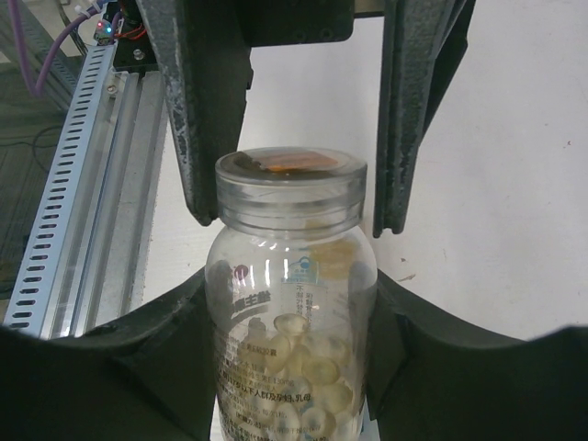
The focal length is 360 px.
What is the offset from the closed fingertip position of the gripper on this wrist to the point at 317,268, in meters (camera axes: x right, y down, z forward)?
(0.007, -0.007, -0.064)

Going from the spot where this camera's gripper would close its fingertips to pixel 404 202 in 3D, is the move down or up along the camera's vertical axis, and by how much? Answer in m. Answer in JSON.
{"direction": "up", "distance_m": 0.023}

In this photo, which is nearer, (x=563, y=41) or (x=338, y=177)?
(x=338, y=177)

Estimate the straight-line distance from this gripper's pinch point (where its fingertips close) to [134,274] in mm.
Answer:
234

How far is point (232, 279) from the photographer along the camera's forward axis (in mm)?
89

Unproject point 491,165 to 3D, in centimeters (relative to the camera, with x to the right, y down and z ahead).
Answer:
(19.0, -5.5, 34.3)

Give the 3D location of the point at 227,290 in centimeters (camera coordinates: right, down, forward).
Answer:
(-1.7, 1.7, 9.1)

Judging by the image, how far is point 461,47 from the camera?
11.9 centimetres

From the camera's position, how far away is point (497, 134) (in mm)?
357

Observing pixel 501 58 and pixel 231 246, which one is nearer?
pixel 231 246

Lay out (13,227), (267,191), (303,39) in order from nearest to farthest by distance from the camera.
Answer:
(267,191)
(303,39)
(13,227)

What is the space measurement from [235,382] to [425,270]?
0.245m

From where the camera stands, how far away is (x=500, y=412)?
0.050 metres

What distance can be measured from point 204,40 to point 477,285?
11.30 inches

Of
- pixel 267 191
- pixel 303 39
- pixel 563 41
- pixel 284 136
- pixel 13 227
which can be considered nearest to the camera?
pixel 267 191

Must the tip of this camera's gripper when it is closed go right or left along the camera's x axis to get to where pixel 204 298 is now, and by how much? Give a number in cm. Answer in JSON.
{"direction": "left", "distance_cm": 2.5}

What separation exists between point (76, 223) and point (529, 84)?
496 millimetres

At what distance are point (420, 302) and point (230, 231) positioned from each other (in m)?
0.054

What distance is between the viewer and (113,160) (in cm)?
38.7

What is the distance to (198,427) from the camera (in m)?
0.100

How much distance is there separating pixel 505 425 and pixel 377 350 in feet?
0.189

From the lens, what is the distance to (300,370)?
0.091 m

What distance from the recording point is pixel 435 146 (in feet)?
1.172

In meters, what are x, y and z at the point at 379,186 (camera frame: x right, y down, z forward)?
(0.020, -0.009, 0.086)

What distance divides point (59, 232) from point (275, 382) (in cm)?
34.9

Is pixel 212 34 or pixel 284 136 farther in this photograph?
pixel 284 136

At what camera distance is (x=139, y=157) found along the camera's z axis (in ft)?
1.266
